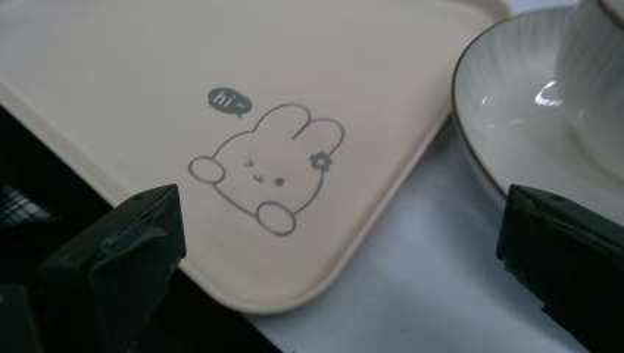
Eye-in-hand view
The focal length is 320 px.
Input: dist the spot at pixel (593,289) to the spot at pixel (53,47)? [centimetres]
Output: Around 32.7 centimetres.
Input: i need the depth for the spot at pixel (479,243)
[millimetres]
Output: The depth is 139 millimetres.
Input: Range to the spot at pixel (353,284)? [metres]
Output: Somewhere near 0.132 metres.
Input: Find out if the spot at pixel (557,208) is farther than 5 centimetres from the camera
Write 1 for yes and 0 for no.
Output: 1
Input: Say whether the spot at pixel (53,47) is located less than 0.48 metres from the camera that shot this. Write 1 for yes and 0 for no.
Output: 1
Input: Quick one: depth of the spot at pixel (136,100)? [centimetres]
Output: It's roughly 20.0 centimetres from the lens.
